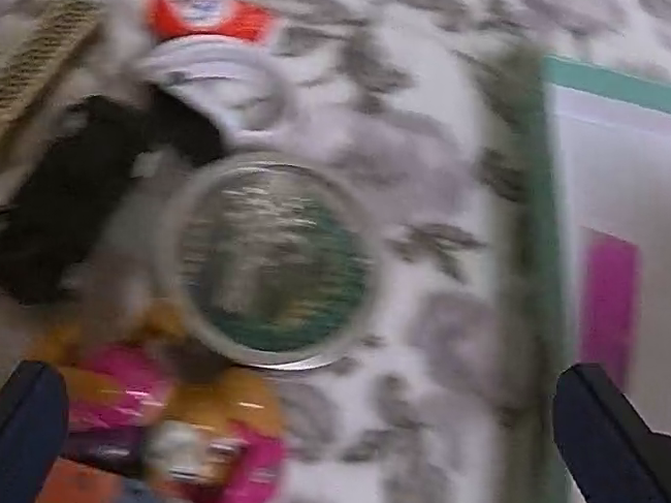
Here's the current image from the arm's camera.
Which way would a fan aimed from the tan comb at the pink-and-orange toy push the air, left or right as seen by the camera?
right
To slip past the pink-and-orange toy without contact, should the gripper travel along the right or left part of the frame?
right
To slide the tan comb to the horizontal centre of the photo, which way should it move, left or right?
right
